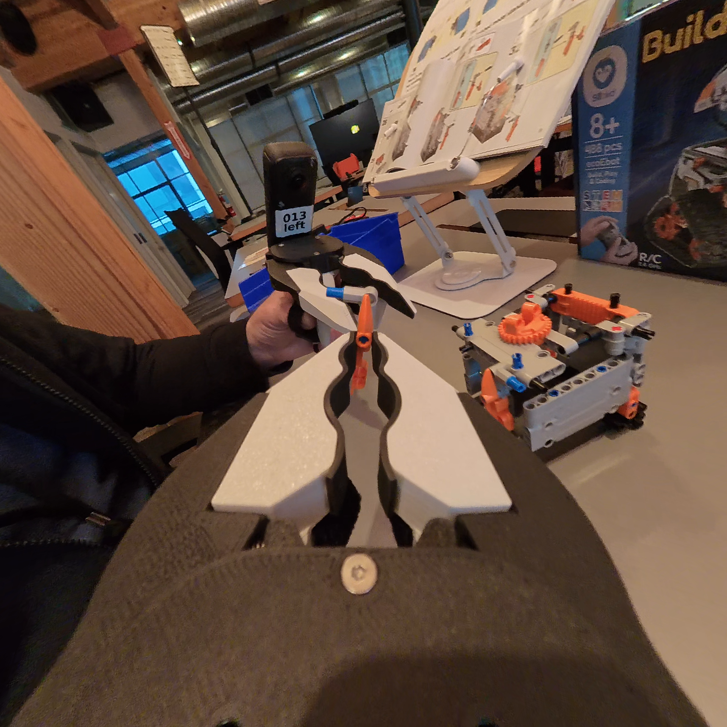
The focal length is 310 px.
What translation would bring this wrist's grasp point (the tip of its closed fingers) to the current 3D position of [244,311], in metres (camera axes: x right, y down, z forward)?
(-0.307, -0.119, 0.636)

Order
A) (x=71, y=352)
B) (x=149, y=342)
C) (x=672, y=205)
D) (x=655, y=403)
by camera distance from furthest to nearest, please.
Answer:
(x=149, y=342), (x=71, y=352), (x=672, y=205), (x=655, y=403)

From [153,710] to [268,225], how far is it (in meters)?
0.328

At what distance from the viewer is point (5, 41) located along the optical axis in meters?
3.326

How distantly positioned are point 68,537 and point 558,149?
2.772m

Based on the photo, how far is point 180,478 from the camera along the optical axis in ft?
0.226

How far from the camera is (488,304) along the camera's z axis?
407 mm

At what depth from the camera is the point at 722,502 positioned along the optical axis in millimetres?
169

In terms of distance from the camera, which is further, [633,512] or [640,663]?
[633,512]

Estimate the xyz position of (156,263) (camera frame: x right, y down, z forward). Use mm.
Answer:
(-3244, -1567, 4772)

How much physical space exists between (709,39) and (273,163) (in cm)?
33.5

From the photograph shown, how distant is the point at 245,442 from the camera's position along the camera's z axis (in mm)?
77

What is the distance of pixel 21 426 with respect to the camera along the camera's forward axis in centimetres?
26.8

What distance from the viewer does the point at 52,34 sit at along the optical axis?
3430mm

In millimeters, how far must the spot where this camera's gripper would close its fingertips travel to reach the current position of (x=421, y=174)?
303

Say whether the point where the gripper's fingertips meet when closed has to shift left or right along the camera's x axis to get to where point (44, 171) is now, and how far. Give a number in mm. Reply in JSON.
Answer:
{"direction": "left", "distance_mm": 606}

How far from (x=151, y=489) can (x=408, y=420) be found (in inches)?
14.20

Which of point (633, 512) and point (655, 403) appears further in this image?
point (655, 403)

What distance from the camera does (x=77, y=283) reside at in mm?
648

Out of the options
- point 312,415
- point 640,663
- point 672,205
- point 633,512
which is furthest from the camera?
point 672,205

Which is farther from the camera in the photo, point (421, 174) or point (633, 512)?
point (421, 174)

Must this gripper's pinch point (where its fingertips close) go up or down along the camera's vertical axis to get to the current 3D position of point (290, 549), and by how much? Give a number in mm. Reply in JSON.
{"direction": "down", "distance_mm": 47}

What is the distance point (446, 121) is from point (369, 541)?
0.432m

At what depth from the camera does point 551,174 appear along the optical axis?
2181 millimetres

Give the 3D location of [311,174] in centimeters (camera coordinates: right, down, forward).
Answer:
(-4.6, -16.6, 26.7)

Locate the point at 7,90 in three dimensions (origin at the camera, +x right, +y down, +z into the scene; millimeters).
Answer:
(-692, -531, 593)

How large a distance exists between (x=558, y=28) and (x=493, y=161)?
0.098m
